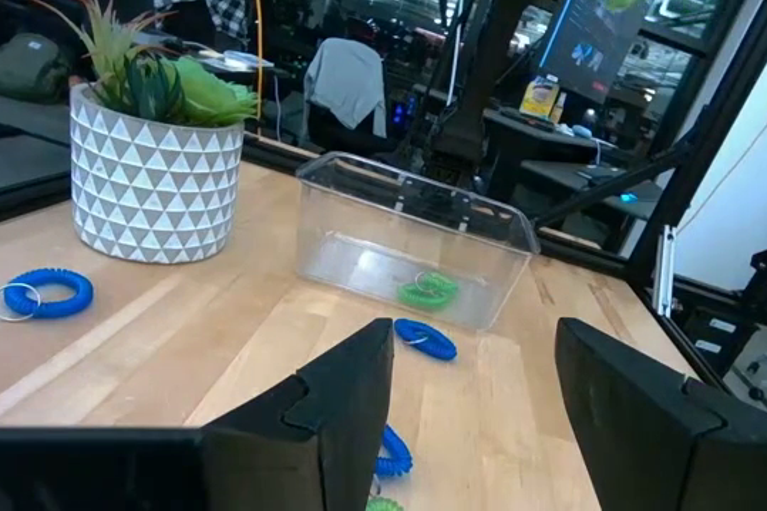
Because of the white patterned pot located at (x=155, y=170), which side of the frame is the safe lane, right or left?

right

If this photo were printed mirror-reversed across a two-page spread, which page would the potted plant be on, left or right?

right

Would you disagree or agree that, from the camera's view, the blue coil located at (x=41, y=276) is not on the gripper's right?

agree

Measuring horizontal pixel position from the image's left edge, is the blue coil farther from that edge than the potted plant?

no

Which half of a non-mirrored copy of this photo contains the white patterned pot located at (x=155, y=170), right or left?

left

